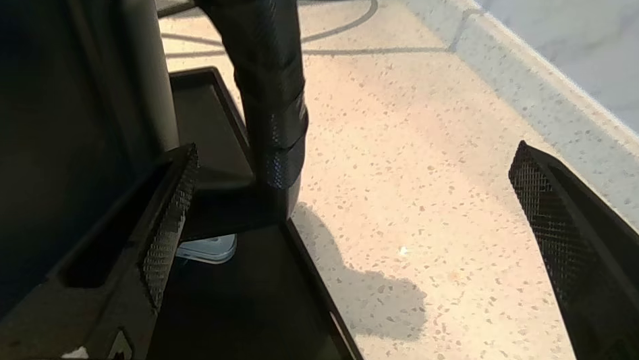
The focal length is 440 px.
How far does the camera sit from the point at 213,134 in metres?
0.30

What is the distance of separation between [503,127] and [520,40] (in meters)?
0.08

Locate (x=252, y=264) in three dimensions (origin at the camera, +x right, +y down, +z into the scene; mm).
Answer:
(-35, 44, 229)

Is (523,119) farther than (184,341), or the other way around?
(523,119)

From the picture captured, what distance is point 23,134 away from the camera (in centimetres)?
12.5

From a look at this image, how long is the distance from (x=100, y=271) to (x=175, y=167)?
3.5 cm

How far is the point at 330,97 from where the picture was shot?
35.2 centimetres

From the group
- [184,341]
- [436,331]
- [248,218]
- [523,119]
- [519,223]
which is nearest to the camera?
[248,218]

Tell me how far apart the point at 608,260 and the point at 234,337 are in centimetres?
16.6

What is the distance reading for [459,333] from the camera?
231mm

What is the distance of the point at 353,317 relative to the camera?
22.7 cm

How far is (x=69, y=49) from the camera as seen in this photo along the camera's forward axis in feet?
0.37

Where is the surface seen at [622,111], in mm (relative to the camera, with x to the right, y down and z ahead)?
(222, -50, 314)

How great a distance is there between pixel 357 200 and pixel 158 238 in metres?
0.20

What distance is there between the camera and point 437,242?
0.884 feet

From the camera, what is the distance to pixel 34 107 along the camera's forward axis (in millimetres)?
120

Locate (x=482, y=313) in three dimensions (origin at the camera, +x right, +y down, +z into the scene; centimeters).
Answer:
(9.0, 7.4, 24.0)

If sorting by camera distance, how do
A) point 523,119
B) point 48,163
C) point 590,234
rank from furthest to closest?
point 523,119 > point 48,163 > point 590,234

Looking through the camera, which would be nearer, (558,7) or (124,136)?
(124,136)

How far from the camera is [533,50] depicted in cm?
36.5

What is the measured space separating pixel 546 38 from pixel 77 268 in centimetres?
38.2

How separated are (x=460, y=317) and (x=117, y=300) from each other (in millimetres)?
206

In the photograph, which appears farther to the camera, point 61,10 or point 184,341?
point 184,341
